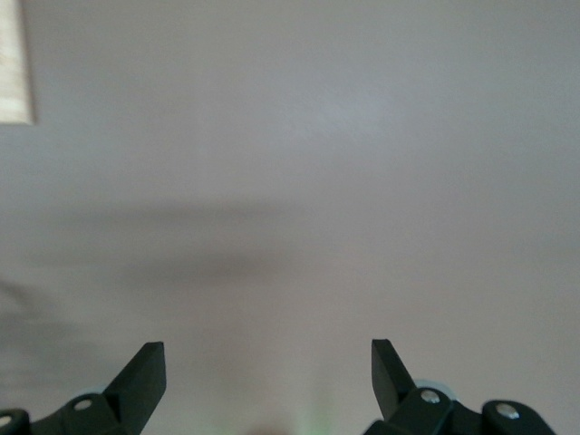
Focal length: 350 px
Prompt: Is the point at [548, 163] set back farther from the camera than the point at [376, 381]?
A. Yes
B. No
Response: A. Yes

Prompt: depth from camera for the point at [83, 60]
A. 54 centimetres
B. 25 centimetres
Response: A. 54 centimetres

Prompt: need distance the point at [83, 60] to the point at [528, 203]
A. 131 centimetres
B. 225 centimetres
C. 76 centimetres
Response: C. 76 centimetres

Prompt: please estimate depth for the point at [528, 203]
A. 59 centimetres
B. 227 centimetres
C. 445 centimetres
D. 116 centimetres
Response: A. 59 centimetres

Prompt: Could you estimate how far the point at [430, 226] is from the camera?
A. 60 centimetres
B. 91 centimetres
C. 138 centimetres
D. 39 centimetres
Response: A. 60 centimetres

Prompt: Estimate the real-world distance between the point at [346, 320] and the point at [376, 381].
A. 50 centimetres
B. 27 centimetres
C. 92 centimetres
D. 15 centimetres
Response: A. 50 centimetres

